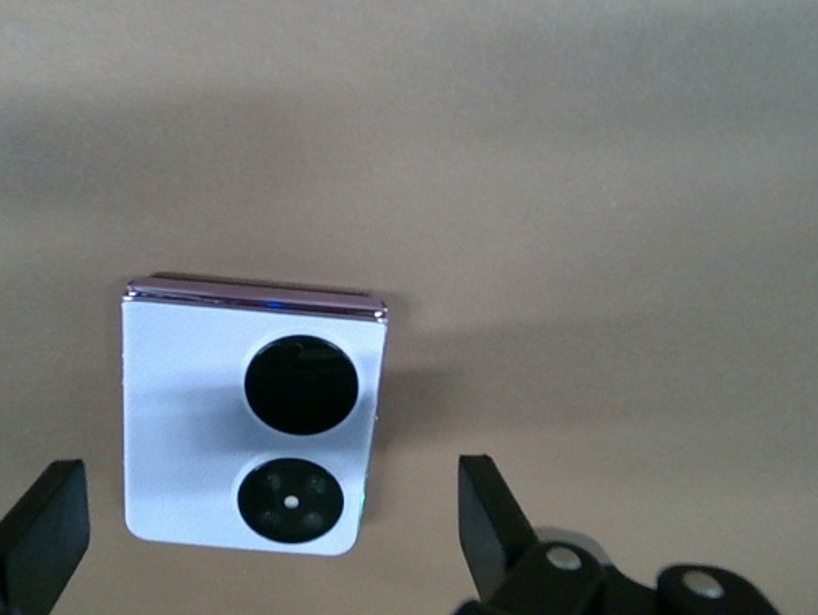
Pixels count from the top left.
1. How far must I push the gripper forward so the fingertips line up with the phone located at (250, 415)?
0.5 in
